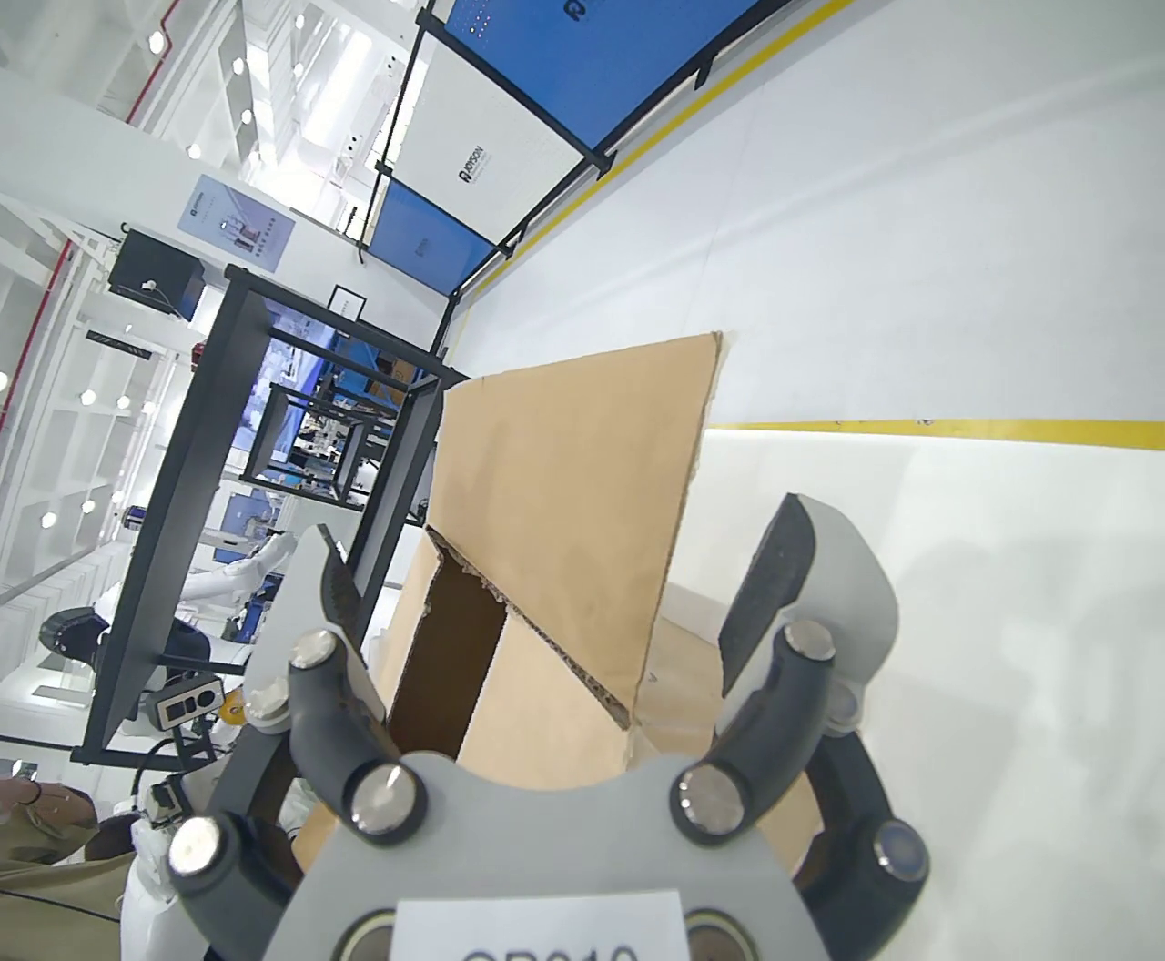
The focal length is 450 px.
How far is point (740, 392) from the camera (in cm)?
122.9
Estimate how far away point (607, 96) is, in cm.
212.2
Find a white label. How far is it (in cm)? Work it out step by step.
Location: (612, 925)
Opposite edges: (394, 925), (683, 925)
Apparent size = 683 - 394 = 289 px
Physical size ~ 3.6 cm
Depth = focal length * physical size / apparent size = 450 * 3.6 / 289 = 5.6 cm
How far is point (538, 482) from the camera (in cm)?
20.0
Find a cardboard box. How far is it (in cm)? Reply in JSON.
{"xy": [584, 541], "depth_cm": 16.3}
